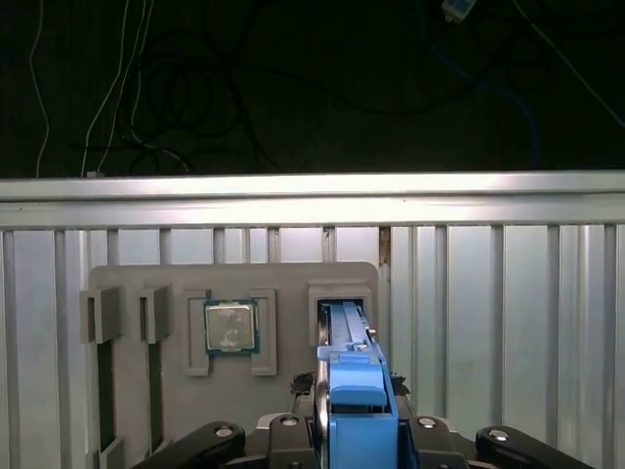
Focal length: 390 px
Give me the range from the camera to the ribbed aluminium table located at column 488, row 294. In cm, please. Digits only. 27.4
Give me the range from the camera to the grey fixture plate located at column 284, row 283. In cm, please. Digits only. 26.9
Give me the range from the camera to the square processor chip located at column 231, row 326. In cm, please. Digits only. 25.9
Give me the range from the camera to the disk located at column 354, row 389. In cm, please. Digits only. 12.1
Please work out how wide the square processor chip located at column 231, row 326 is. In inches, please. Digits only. 1.4
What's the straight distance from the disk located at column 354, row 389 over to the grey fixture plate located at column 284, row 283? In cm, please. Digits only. 15.2
